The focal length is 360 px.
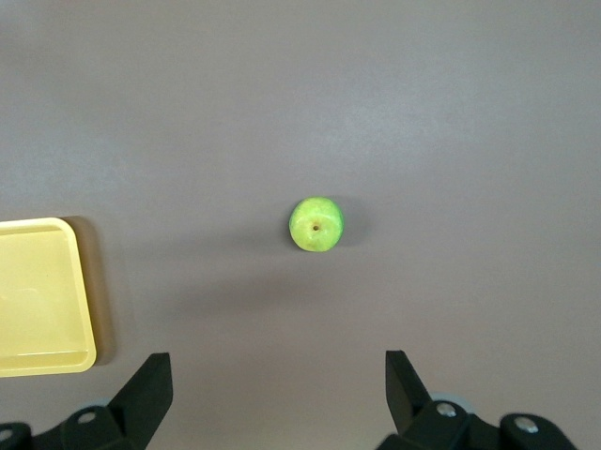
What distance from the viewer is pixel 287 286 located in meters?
0.594

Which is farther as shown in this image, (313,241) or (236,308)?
(236,308)

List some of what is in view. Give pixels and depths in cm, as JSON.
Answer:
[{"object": "apple", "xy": [316, 224], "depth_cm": 51.2}]

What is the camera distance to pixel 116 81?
56.2cm

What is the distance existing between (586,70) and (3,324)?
1018 millimetres

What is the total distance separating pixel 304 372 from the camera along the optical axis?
2.015ft

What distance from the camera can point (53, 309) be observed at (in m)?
0.620

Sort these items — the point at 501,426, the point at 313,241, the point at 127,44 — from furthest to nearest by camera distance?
1. the point at 127,44
2. the point at 313,241
3. the point at 501,426

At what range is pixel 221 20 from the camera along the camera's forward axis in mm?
539

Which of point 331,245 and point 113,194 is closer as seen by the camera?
point 331,245

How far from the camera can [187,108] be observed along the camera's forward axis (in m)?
0.561

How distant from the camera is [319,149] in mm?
558

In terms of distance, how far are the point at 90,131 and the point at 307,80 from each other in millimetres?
355

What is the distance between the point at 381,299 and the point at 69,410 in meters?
0.597

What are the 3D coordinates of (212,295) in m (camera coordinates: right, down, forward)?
(-0.150, 0.116, 0.604)

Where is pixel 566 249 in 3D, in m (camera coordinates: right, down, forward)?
(0.407, 0.036, 0.556)

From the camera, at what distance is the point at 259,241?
58.6cm

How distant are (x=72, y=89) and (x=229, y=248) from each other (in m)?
0.353
